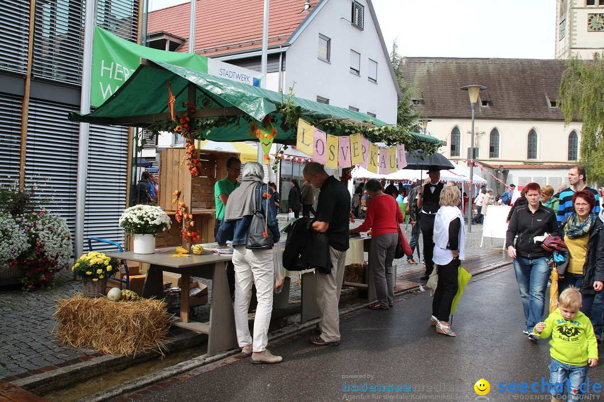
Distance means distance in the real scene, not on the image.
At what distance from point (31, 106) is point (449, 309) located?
7.18m

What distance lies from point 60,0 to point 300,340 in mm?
7222

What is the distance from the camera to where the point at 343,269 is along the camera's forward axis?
6293 mm

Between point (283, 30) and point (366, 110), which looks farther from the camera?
point (366, 110)

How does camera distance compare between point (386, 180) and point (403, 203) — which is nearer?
point (403, 203)

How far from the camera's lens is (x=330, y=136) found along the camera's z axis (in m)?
6.44

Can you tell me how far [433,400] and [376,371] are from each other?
2.39 feet

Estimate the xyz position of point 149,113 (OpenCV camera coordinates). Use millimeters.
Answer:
(-2031, -1162, 6926)

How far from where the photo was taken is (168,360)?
5.25m

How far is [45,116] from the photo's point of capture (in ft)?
28.7

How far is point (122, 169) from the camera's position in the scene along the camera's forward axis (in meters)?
9.97

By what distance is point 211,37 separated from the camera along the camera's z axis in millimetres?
24844

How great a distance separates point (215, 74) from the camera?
1003cm

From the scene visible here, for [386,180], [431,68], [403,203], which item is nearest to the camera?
[403,203]

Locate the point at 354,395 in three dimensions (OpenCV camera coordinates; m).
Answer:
(0.44, 1.65, 4.42)

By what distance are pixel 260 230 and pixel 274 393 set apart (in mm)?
1498

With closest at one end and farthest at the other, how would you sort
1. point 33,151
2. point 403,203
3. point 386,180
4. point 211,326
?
1. point 211,326
2. point 33,151
3. point 403,203
4. point 386,180

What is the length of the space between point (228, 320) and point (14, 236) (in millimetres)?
3676

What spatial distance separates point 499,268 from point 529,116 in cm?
4512

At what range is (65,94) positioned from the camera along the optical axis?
351 inches

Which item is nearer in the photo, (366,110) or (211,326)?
(211,326)

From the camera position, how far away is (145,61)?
5312 millimetres

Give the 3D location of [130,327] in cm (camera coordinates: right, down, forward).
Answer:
(-165, 122, 503)
